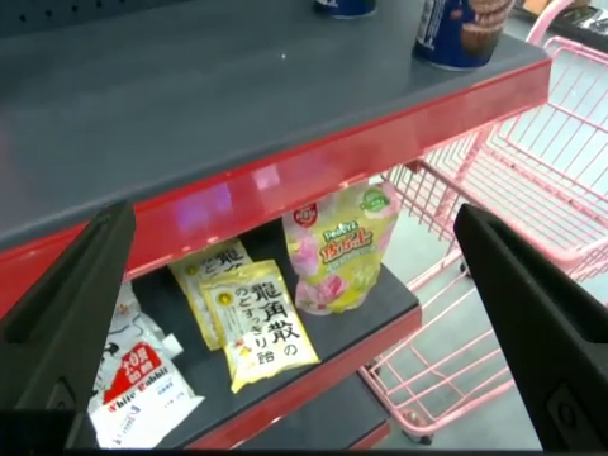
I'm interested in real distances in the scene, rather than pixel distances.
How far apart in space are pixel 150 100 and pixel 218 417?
42.8cm

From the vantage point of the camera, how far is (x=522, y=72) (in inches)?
15.41

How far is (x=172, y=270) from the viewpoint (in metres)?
0.698

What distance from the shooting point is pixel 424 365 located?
1180mm

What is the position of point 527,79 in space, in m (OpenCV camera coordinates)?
(0.201, -0.135, 0.399)

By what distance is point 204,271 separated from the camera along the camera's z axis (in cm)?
69.1

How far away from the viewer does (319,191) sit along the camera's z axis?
0.999ft

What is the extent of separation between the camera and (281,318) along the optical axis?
64.1cm

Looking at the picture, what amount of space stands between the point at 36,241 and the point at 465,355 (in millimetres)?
1235

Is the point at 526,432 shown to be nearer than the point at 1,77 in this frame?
No

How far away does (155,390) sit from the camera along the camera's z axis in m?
0.535

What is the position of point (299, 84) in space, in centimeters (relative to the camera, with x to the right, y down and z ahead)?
(-0.5, -11.6, 33.8)

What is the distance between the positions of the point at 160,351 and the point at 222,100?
395mm

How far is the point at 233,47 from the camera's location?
38.8cm

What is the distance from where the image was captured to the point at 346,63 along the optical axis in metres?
0.367

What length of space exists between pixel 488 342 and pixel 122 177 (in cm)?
126.4

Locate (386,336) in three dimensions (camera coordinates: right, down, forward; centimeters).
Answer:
(13.2, 17.6, 68.9)

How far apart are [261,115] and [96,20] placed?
0.272 m

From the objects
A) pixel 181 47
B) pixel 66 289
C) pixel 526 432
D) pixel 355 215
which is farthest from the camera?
pixel 526 432

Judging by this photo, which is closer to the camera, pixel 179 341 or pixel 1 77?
pixel 1 77

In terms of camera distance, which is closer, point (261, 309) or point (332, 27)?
point (332, 27)

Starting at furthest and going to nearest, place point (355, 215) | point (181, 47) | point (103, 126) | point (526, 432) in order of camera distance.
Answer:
point (526, 432) → point (355, 215) → point (181, 47) → point (103, 126)

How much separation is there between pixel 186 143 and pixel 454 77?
0.744 ft
